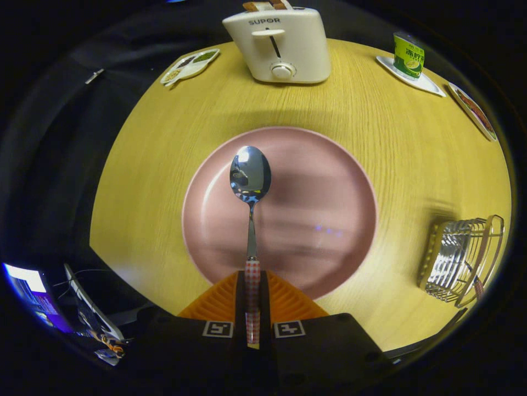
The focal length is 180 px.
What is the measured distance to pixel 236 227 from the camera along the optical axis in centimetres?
20.0

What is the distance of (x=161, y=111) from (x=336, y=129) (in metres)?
0.34

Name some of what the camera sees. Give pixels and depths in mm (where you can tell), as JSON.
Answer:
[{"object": "metal spoon", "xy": [250, 181]}, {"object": "small divided dish", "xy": [190, 67]}, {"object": "wire cutlery holder", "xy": [458, 258]}, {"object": "table", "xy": [153, 181], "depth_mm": 260}, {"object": "white toaster", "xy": [280, 46]}, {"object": "green can", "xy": [408, 56]}]

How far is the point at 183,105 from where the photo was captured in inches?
11.28

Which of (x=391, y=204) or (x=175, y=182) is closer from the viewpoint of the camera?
(x=391, y=204)

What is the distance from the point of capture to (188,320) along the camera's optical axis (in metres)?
0.06

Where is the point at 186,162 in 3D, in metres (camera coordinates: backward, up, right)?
(-0.249, 0.062, -0.115)

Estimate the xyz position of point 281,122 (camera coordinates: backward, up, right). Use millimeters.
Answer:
(-223, 116, 26)

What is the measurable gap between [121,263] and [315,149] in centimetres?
40.9

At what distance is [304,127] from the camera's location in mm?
214

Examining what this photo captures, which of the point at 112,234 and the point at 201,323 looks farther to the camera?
the point at 112,234

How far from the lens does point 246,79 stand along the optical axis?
26.3 cm

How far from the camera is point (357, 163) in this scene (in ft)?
0.55

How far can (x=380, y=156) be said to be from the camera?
18.4cm

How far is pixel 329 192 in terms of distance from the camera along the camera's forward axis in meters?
0.18

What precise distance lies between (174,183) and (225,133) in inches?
4.51

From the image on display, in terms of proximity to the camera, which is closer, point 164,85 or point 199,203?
point 199,203

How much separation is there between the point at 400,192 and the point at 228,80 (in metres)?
0.35
